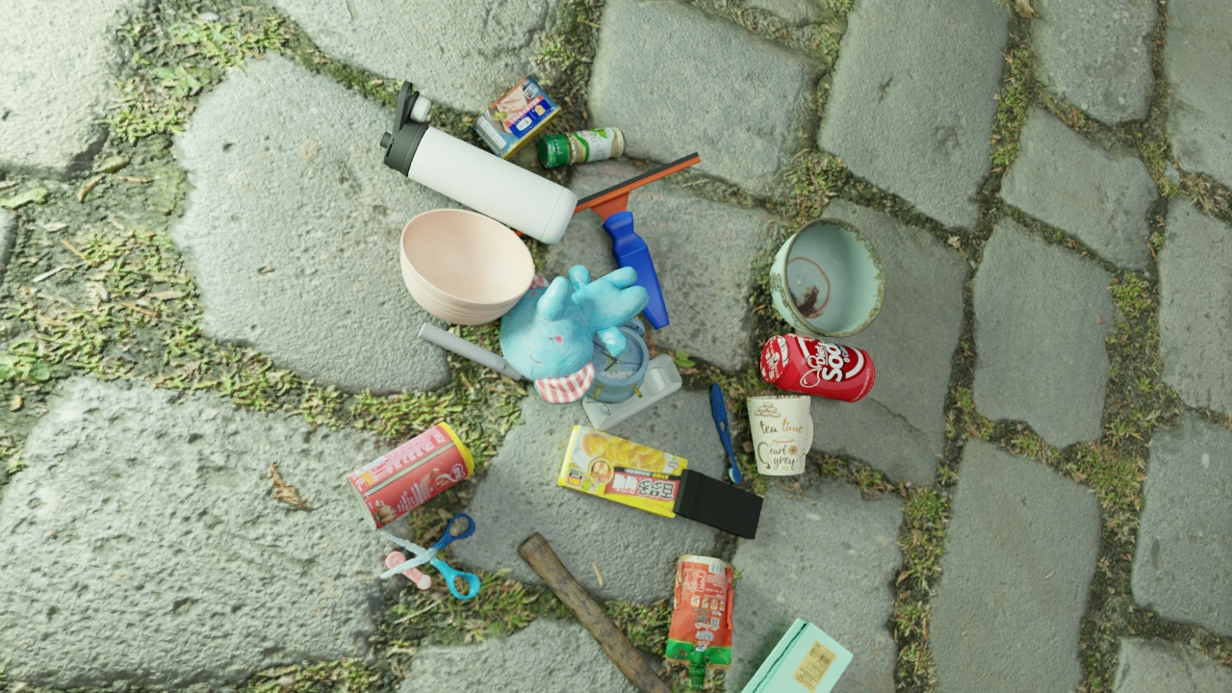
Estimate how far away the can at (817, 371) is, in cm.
117.7
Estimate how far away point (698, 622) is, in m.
1.044
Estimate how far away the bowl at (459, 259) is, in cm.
99.3
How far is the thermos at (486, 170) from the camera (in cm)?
101.8
